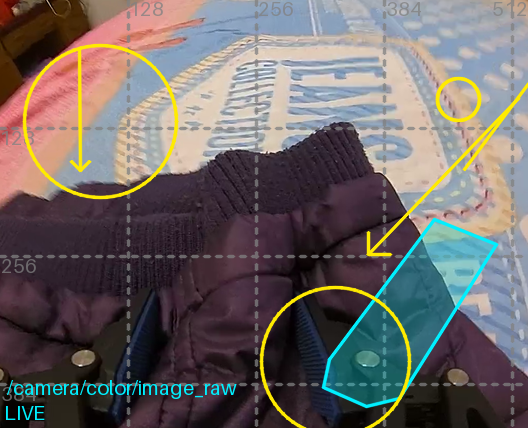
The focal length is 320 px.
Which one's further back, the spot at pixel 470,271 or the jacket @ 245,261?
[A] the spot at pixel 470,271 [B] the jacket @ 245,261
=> A
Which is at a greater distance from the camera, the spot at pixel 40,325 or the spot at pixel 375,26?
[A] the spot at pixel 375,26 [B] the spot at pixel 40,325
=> A
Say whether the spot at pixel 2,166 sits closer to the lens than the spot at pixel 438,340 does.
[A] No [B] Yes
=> A
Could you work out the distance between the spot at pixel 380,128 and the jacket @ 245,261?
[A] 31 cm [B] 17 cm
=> B
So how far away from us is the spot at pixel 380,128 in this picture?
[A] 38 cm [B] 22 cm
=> B
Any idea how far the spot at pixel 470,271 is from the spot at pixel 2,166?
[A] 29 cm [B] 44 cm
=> B
